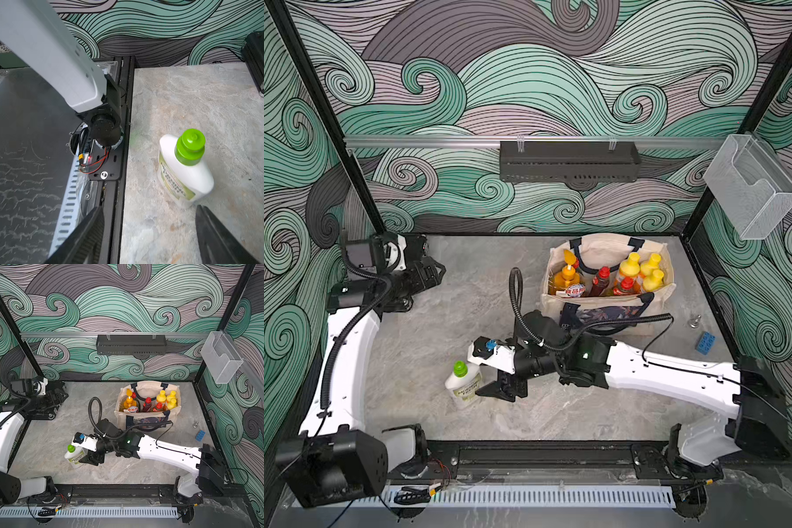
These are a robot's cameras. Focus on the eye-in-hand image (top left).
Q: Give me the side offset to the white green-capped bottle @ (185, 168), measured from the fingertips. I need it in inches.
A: right by 1.6
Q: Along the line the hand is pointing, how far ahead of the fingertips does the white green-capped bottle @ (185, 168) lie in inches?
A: 2.7
